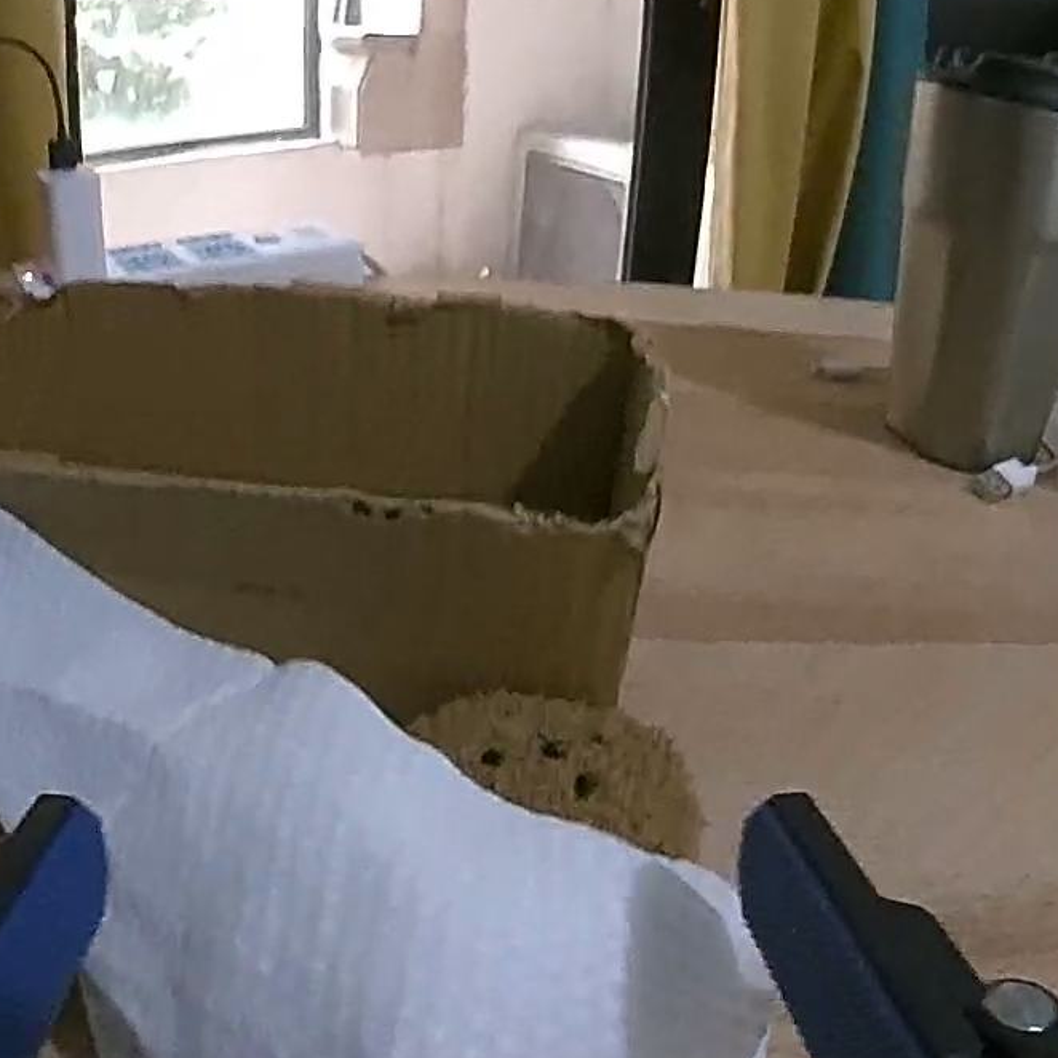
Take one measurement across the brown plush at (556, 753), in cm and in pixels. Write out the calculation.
Physical span ≈ 5.8 cm
Edge pixels: (431, 710), (698, 803)
Span in pixels = √((698 - 431)² + (803 - 710)²) = 283 px
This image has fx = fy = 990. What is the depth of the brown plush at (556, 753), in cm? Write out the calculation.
Depth = focal length · physical span / span in pixels = 990 · 5.8 / 283 = 20.3 cm
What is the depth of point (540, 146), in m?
2.573
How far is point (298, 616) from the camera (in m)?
0.211
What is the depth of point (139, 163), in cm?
224.2
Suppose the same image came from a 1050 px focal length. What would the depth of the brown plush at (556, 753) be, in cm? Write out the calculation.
Depth = focal length · physical span / span in pixels = 1050 · 5.8 / 283 = 21.5 cm
